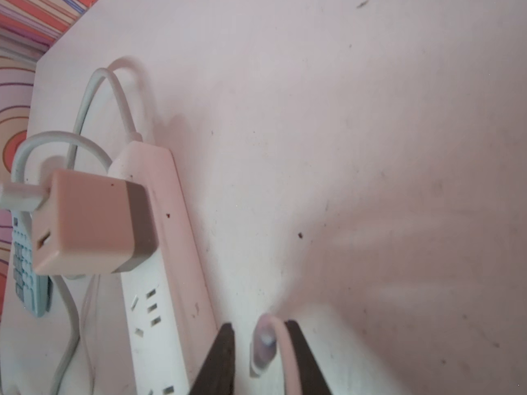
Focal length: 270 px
Input: In this image, how far are the gripper's fingertips from the power strip located at x=173, y=326?
[a] 0.058m
[b] 0.029m
Output: a
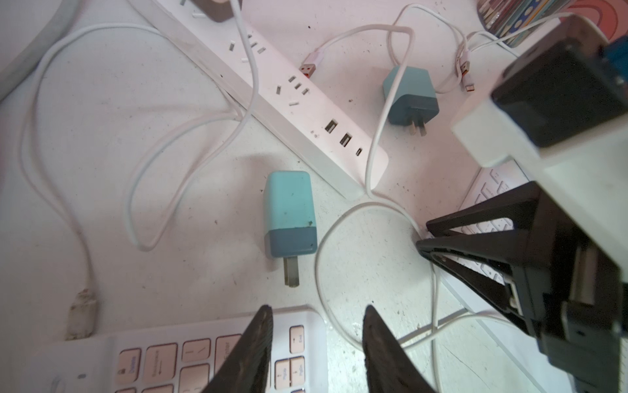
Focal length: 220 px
Input: In this image, how far are the gripper's fingertips from the teal charger located at x=291, y=239?
[a] 0.006m
[b] 0.038m
[c] 0.021m
[d] 0.012m
Output: b
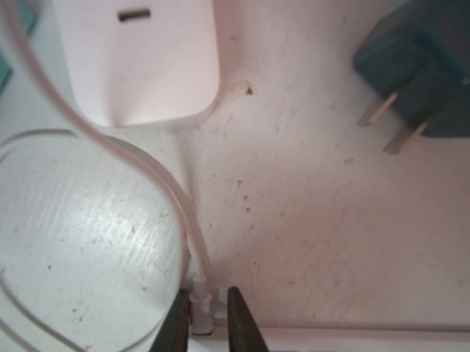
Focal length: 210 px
Input: In this image, how far are the gripper's fingertips from the keyboard located at x=300, y=348?
[a] 0.030m
[b] 0.045m
Output: b
